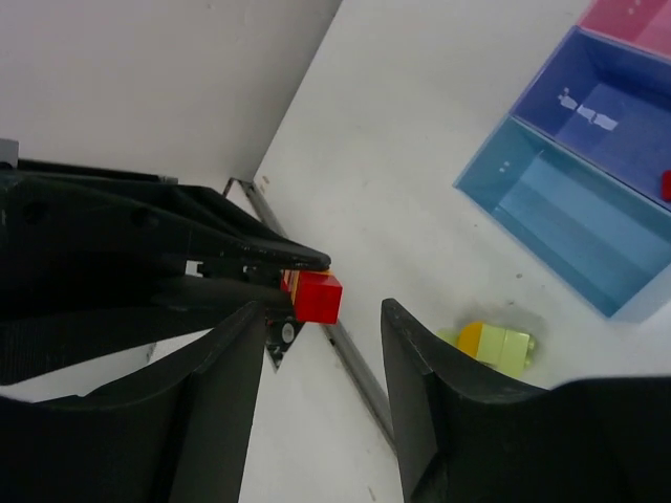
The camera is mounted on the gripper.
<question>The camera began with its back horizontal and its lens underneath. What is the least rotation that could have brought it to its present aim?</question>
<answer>Roughly 50 degrees.</answer>
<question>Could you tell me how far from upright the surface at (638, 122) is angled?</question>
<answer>Roughly 88 degrees.</answer>
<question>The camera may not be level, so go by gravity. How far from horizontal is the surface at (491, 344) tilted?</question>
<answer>Roughly 23 degrees.</answer>
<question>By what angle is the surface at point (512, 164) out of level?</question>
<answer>Roughly 88 degrees.</answer>
